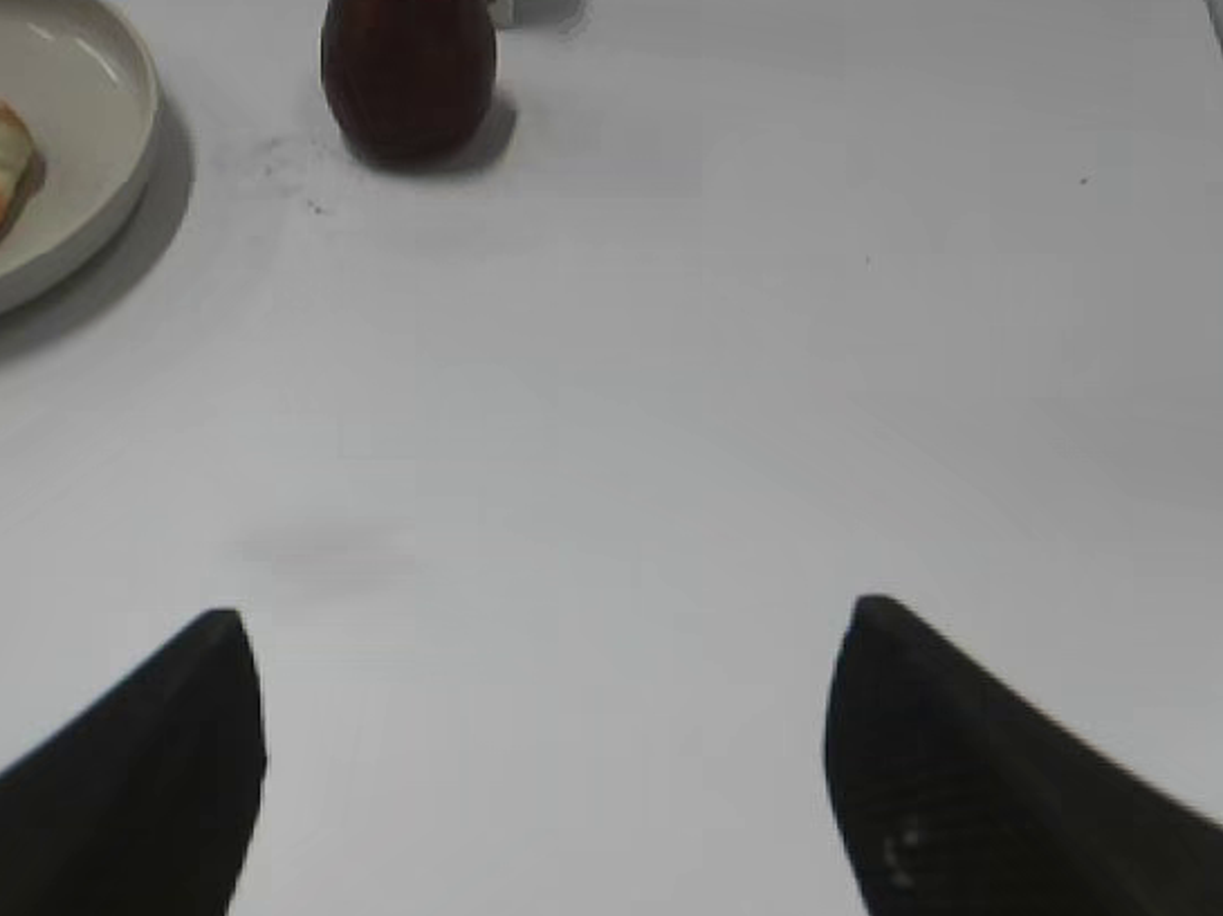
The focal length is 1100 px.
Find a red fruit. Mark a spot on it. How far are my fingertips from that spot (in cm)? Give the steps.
Where the fingertips would meet: pixel (553, 695), depth ≈ 12.1 cm
Red fruit: pixel (409, 59), depth ≈ 44.6 cm
Forward = object depth − fingertip depth = 44.6 − 12.1 = 32.5 cm
Right of the fingertips ≈ -6.1 cm
Down from the fingertips ≈ -18.9 cm
Distance = √(forward² + right² + down²) = √(32.5² + (-6.1)² + (-18.9)²) = 38.1 cm
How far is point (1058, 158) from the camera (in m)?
0.519
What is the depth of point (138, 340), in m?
0.453
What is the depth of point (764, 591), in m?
0.388
